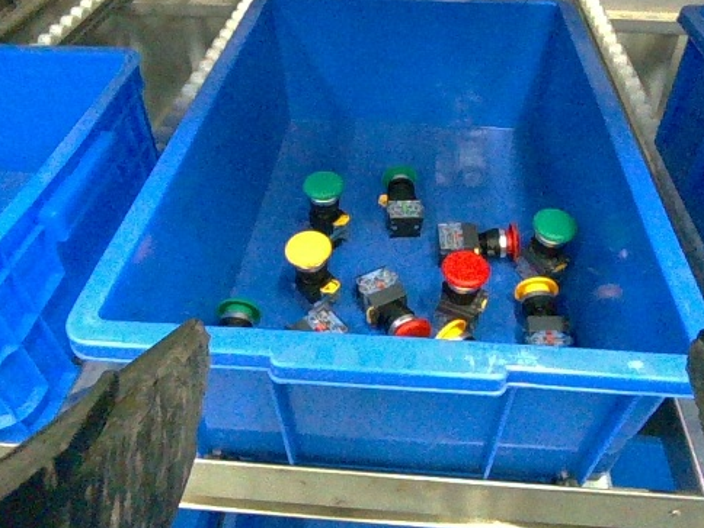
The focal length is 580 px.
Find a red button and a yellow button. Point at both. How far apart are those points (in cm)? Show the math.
Red button: at (464, 272), depth ≈ 48.8 cm
Yellow button: at (309, 250), depth ≈ 51.5 cm
Gap across the image ≈ 13.5 cm
Depth gap = 51.5 - 48.8 = 2.7 cm
Distance = √(gap across the image² + depth gap²) = √(13.5² + 2.7²) = 13.8 cm
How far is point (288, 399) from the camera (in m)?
0.356
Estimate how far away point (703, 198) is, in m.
0.588
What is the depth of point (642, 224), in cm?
38.3
